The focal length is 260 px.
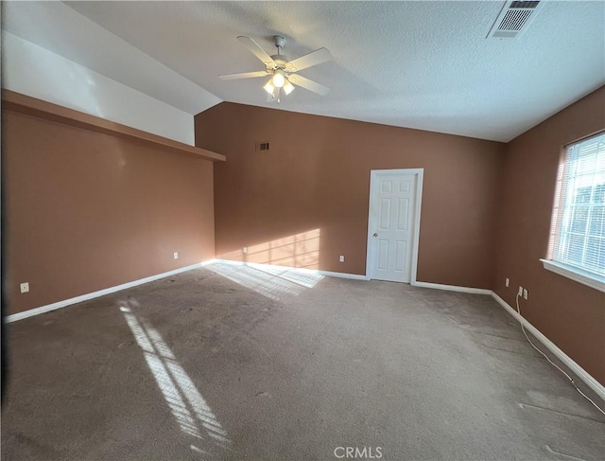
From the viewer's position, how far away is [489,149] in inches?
153

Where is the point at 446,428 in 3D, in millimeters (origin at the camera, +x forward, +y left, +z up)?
(1718, -949, -1301)

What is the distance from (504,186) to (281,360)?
389cm

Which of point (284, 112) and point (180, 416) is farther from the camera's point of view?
point (284, 112)

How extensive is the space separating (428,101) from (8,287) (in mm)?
5535

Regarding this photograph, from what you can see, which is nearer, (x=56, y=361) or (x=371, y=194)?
(x=56, y=361)

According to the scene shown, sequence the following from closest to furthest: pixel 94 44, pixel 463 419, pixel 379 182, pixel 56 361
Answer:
pixel 463 419 < pixel 56 361 < pixel 94 44 < pixel 379 182

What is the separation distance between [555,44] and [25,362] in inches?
191

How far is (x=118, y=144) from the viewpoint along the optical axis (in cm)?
399

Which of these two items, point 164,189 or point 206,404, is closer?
point 206,404

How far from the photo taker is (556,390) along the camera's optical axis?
2049 millimetres

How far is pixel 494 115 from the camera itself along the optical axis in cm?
303

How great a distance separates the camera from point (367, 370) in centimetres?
225

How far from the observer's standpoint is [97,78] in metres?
3.78

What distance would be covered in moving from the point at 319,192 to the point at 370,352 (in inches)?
120

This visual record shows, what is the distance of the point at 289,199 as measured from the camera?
203 inches

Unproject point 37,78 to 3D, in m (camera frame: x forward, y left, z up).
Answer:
(3.16, 3.22, 1.85)

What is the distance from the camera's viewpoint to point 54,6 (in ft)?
8.59

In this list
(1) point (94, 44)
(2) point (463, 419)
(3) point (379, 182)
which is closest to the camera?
(2) point (463, 419)

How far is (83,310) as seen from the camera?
3.30 m

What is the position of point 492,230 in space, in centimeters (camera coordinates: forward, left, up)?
(398, -291, 0)

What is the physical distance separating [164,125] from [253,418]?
199 inches

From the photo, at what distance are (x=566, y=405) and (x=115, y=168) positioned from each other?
5.65 meters
